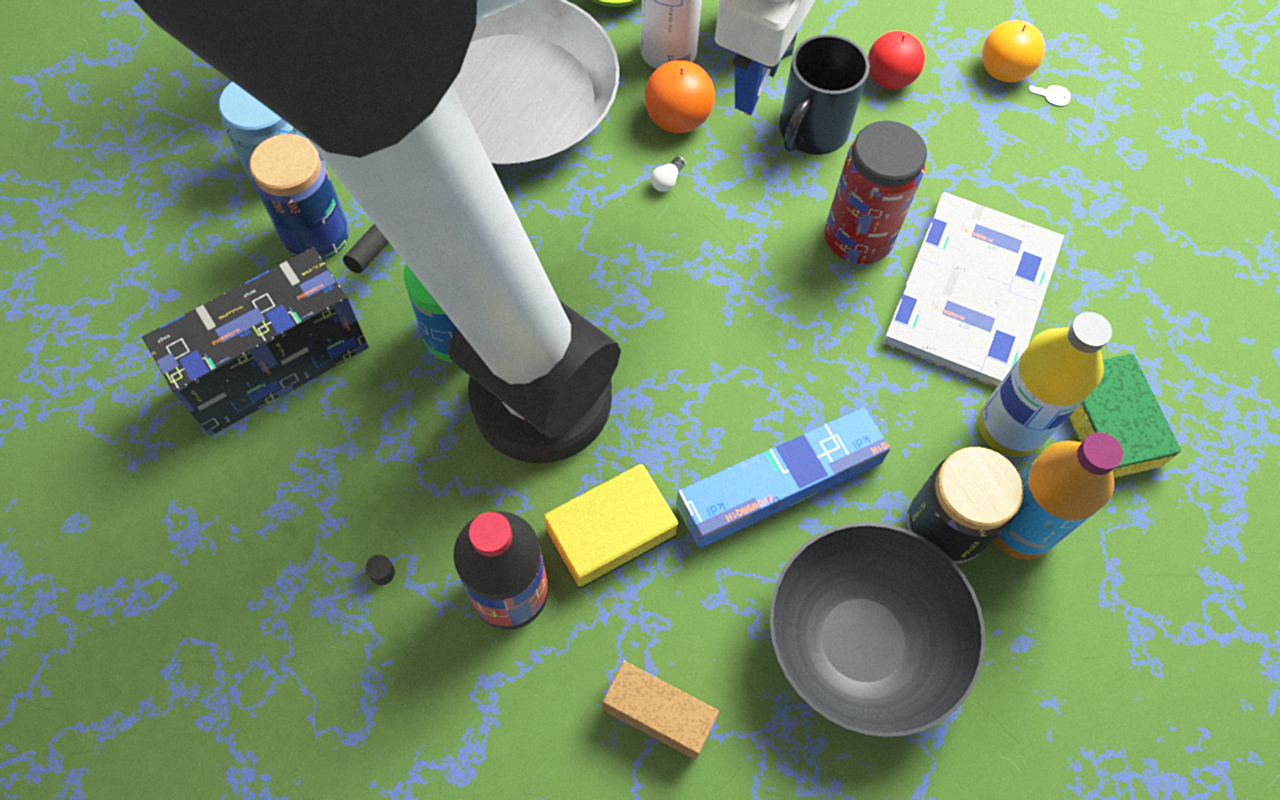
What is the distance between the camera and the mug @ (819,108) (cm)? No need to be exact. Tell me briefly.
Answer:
About 108 cm.
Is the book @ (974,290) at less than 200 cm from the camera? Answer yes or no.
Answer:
Yes
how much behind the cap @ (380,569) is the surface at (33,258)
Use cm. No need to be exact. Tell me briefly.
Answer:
Roughly 15 cm.
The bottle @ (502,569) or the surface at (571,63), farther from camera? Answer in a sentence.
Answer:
The surface at (571,63) is further.
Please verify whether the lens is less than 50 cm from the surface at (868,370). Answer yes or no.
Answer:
No
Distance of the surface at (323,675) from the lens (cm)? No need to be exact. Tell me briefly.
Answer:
Estimated at 90 cm.
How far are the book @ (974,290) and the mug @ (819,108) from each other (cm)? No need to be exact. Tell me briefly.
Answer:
Looks like 24 cm.
